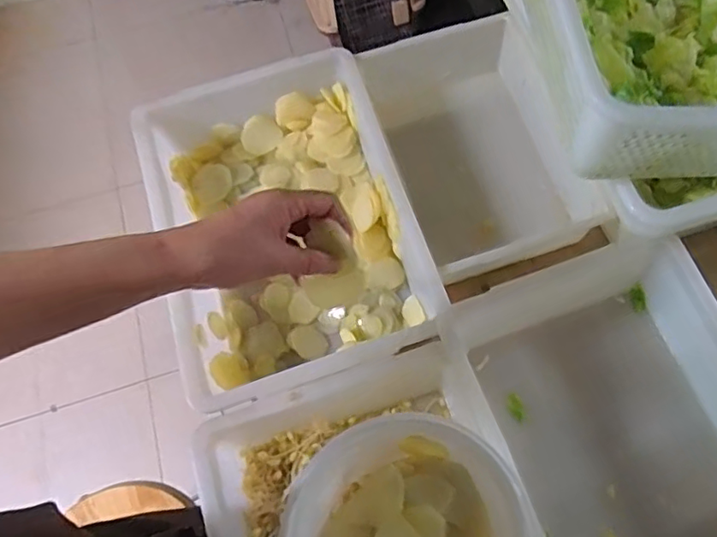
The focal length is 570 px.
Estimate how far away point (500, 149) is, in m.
0.67
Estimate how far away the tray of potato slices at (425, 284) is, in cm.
66.1
